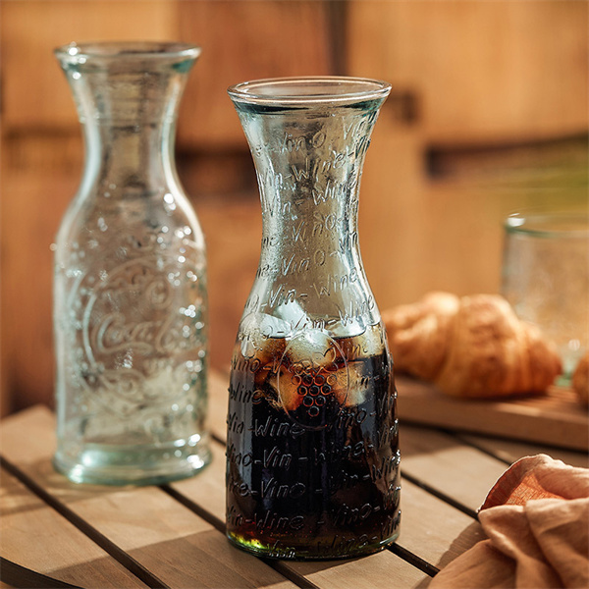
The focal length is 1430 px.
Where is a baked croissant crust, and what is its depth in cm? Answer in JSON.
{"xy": [469, 346], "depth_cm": 99.0}
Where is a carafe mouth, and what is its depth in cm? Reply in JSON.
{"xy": [309, 91], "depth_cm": 79.2}
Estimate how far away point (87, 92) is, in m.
0.870
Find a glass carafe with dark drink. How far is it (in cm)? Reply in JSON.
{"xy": [309, 336], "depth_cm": 76.5}
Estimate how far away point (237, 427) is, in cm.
78.5
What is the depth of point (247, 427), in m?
0.777
